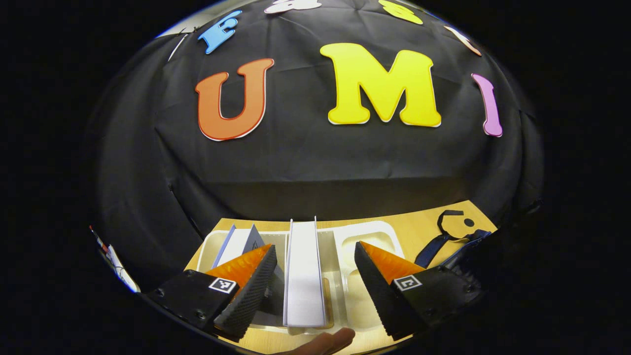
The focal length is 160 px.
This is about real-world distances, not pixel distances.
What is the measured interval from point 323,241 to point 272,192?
0.910ft

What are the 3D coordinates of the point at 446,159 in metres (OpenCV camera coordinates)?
(0.440, -0.075, 0.378)

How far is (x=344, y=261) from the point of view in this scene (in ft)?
0.644

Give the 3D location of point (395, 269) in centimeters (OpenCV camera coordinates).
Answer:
(5.8, 7.4, 8.3)

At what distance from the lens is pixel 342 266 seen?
19.0 centimetres

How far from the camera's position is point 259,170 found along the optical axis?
1.461 feet

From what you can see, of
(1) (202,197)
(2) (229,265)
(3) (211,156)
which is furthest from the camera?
(1) (202,197)

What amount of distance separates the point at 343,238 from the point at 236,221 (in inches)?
18.78

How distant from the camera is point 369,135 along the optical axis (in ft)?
1.248

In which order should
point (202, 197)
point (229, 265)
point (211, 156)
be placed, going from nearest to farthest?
point (229, 265) → point (211, 156) → point (202, 197)

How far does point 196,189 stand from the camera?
51.2cm

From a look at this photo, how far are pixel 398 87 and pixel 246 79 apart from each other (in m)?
0.430

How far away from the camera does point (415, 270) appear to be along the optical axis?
0.076m

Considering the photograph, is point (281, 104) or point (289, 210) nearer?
point (281, 104)

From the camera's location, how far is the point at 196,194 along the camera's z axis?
522 millimetres

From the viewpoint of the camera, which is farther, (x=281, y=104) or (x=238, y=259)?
(x=281, y=104)

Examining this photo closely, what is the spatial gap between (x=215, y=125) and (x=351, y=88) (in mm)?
415

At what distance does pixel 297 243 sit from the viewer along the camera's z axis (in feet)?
0.513

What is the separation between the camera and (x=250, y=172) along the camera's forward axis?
17.64 inches

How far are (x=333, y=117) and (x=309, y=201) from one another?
0.290 metres

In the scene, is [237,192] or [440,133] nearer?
[440,133]

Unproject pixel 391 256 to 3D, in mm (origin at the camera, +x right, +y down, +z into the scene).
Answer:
(65, 74, 106)

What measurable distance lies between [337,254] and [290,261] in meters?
0.103
